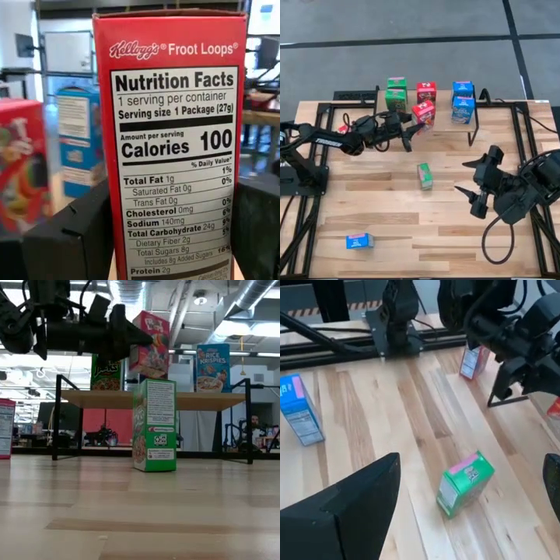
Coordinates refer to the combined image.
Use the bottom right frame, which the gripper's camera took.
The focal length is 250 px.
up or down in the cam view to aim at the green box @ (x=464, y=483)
down
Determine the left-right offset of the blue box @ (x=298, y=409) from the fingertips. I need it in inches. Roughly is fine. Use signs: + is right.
-11
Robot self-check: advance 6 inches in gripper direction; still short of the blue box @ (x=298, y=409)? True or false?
True
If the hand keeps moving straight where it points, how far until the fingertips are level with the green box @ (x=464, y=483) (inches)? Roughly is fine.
9
